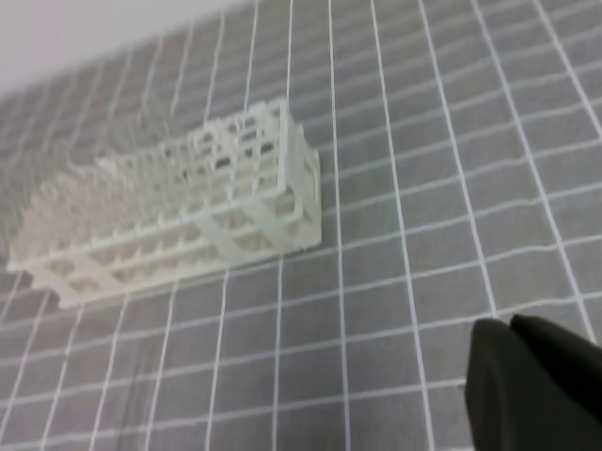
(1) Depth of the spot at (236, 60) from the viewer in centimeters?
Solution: Approximately 65.3 cm.
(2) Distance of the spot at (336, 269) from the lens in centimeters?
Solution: Approximately 41.4 cm.
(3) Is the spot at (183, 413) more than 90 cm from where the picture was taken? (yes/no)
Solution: No.
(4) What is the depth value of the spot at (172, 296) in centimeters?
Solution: Approximately 46.7 cm.
